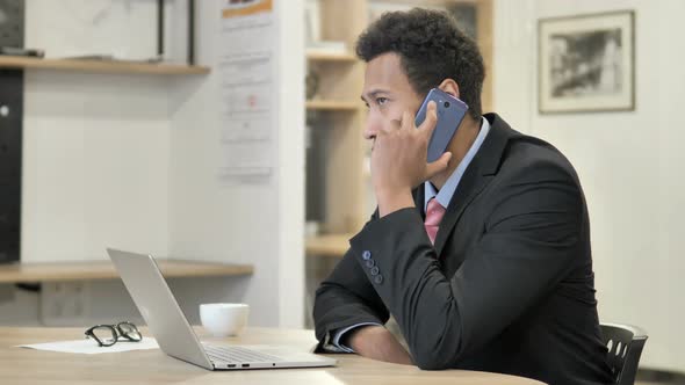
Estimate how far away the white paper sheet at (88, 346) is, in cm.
339.7
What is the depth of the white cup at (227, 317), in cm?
366.5
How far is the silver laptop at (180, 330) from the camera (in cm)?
300.9
